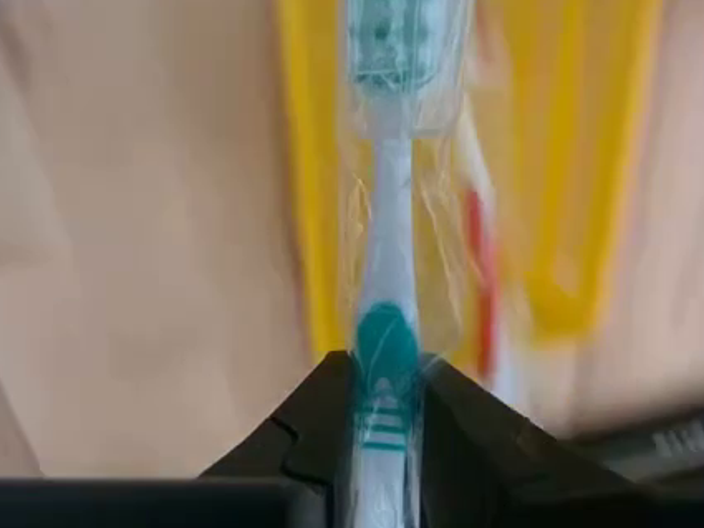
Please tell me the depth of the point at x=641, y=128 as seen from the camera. 24.8 centimeters
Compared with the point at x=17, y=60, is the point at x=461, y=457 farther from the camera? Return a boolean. False
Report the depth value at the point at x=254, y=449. 6.4 centimeters
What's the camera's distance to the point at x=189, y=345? 23.4 centimeters
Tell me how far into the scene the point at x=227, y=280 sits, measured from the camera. 22.7 centimeters
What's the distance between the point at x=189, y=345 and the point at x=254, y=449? 18.1 centimeters
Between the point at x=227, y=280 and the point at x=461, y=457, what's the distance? 16.8 centimeters
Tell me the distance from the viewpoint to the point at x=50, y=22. 17.7 centimeters
